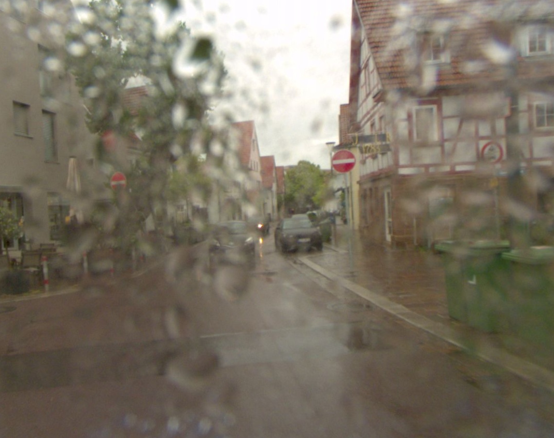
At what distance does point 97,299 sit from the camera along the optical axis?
9769 millimetres

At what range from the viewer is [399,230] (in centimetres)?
1771

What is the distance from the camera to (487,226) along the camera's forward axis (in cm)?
1783

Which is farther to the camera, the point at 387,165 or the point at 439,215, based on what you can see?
the point at 387,165

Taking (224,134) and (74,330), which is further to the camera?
(224,134)

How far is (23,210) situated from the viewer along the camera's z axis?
18544 mm

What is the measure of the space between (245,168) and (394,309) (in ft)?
183

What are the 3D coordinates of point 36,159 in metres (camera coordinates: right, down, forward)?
(-10.47, -2.58, 18.84)

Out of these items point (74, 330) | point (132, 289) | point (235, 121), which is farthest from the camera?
point (235, 121)

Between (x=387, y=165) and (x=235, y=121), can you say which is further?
(x=235, y=121)

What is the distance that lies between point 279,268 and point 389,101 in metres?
7.65

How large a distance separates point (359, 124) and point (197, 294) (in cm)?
1683

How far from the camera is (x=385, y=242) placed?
780 inches

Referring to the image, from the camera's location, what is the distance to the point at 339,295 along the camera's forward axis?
32.4ft

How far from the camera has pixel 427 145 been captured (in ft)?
57.6

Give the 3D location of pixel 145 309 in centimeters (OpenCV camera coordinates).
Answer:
(-254, 170, 860)

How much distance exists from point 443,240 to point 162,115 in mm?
10756

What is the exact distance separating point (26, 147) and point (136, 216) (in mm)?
6192

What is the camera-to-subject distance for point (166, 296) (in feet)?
33.3

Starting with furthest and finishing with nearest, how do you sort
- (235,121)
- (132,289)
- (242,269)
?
(235,121) > (242,269) > (132,289)

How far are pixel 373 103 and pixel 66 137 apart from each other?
14.0 m

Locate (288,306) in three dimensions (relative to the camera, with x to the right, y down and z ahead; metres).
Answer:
(0.10, 1.56, 8.54)

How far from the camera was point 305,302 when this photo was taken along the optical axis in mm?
8979
